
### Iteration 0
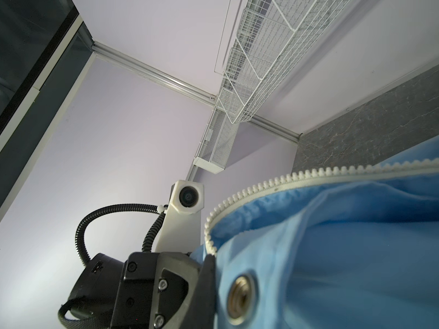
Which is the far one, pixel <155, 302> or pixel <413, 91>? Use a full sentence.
Between pixel <155, 302> and pixel <413, 91>, the object deeper in the scene is pixel <413, 91>.
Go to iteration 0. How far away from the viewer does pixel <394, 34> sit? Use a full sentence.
The camera is separated from pixel <394, 34> by 369 mm.
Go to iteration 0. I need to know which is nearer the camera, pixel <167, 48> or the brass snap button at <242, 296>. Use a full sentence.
From the camera's viewpoint, the closer of pixel <167, 48> and the brass snap button at <242, 296> is the brass snap button at <242, 296>.

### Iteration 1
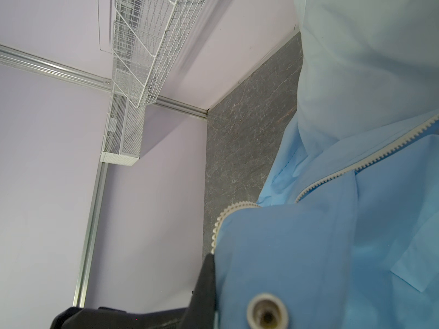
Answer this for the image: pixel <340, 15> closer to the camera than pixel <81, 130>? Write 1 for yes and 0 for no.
1
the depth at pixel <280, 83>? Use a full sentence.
The distance between the lens and pixel <280, 83> is 472 mm.
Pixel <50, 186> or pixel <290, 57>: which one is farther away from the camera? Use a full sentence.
Depth comparison of pixel <50, 186> and pixel <290, 57>: the farther is pixel <50, 186>.

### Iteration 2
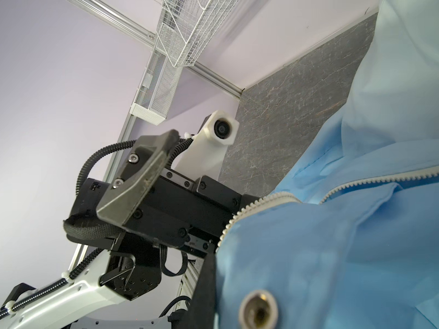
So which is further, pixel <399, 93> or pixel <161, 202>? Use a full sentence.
Of the pair pixel <399, 93> and pixel <161, 202>, the one farther out is pixel <399, 93>.
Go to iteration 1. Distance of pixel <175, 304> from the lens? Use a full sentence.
The camera is separated from pixel <175, 304> by 682 mm.
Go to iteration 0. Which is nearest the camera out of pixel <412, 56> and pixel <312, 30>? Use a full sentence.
When pixel <412, 56> and pixel <312, 30> are compared by distance to the camera, the closer is pixel <312, 30>.

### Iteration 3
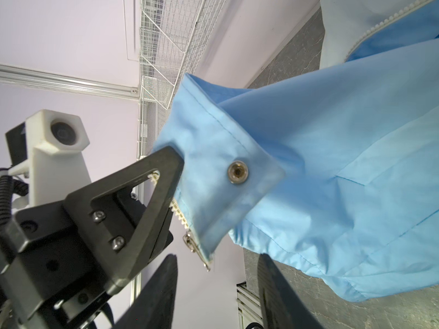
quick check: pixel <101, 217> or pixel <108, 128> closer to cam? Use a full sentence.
In this photo, of pixel <101, 217> and pixel <108, 128>, the one closer to the camera is pixel <101, 217>.
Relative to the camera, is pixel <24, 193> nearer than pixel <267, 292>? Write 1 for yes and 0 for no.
0
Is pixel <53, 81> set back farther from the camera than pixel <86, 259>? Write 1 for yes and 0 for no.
1
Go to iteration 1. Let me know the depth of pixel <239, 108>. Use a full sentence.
Pixel <239, 108> is at a depth of 616 mm.
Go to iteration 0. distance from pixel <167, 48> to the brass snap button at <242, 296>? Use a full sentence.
The distance separating pixel <167, 48> and the brass snap button at <242, 296> is roughly 715 mm.
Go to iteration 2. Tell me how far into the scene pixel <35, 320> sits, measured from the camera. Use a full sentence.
The camera sees pixel <35, 320> at a depth of 305 mm.
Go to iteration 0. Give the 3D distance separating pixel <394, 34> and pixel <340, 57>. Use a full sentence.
As the crow flies, pixel <394, 34> to pixel <340, 57> is 100 mm.
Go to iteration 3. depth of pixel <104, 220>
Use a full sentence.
The camera sees pixel <104, 220> at a depth of 119 mm.
